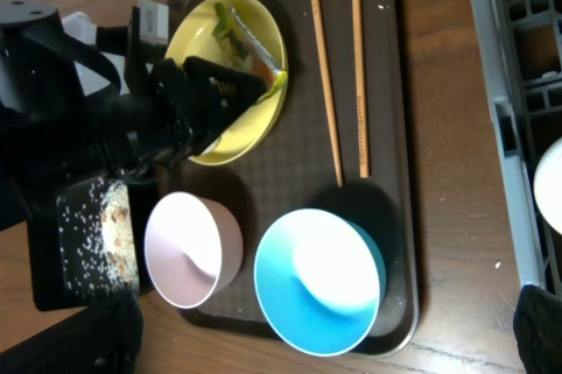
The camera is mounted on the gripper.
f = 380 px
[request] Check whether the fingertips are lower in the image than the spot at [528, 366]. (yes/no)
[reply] No.
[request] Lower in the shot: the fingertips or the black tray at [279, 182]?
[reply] The fingertips are lower in the shot.
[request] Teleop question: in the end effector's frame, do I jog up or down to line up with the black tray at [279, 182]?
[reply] Move down.
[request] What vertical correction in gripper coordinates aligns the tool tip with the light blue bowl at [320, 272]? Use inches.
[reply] Move 5.9 in down.
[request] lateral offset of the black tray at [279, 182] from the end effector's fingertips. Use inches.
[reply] It comes to 1.7 in to the left.
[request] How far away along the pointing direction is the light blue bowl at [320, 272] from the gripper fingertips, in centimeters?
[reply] That'd be 21.4 cm.
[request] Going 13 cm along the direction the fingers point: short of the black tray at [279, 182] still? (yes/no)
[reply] yes
